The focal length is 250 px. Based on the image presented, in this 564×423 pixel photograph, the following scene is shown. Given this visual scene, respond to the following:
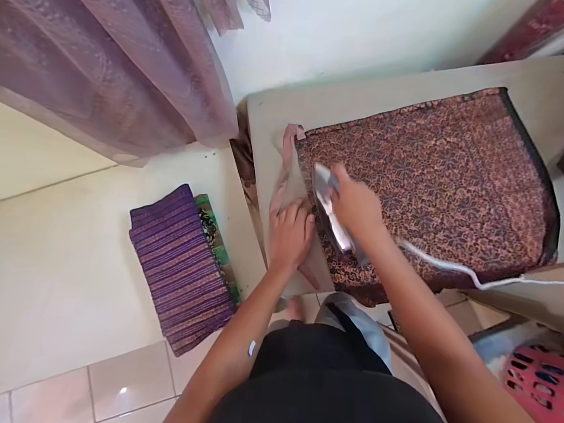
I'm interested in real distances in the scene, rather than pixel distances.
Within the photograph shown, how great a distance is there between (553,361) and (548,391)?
80 millimetres

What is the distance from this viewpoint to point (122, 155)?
64.1 cm

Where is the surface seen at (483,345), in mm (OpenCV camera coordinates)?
(649, 433, 822)

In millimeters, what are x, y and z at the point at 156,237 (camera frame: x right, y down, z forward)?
(-299, 63, 605)

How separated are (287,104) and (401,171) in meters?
0.315

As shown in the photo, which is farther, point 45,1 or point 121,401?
point 121,401

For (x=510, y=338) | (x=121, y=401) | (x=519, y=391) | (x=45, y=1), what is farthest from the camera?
(x=121, y=401)

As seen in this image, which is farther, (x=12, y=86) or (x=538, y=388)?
(x=538, y=388)

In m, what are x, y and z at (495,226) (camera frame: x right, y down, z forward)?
(0.438, 0.032, 0.524)

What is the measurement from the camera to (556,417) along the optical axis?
1.948ft

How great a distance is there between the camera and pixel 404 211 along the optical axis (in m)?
0.540

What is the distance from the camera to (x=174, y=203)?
627 millimetres

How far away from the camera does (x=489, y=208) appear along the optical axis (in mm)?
533

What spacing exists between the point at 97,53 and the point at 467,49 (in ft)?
2.864

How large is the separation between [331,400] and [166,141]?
0.624 m

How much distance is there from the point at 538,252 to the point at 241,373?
595mm

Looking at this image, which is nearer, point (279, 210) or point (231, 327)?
point (231, 327)

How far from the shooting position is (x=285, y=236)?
495mm

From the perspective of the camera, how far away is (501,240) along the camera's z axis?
51.7 cm

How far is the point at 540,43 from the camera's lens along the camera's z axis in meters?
0.629

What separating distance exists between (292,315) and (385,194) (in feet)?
2.750

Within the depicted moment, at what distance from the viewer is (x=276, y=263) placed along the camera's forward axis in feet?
1.567

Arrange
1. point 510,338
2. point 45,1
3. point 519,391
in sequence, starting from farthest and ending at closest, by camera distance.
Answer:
point 510,338, point 519,391, point 45,1
